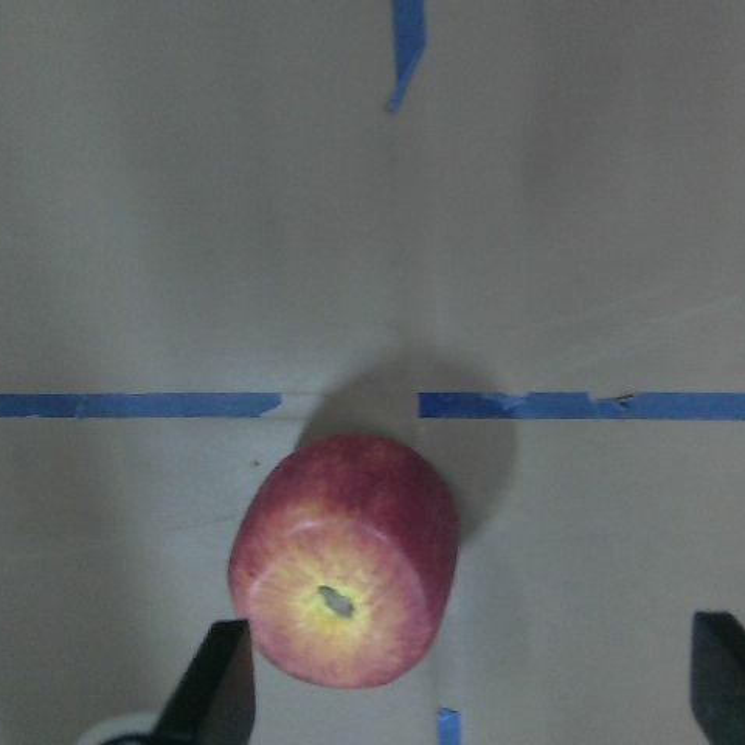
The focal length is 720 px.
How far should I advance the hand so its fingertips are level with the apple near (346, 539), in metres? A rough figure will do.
0.05 metres

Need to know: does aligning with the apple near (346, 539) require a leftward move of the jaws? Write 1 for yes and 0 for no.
1

